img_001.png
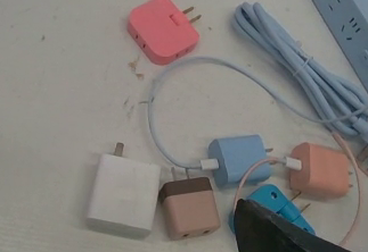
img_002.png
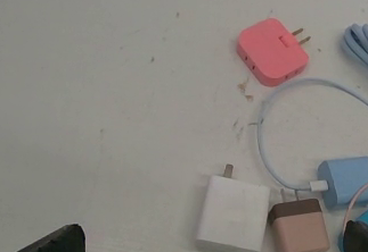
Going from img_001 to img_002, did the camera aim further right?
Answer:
No.
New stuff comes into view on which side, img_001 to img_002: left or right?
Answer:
Left.
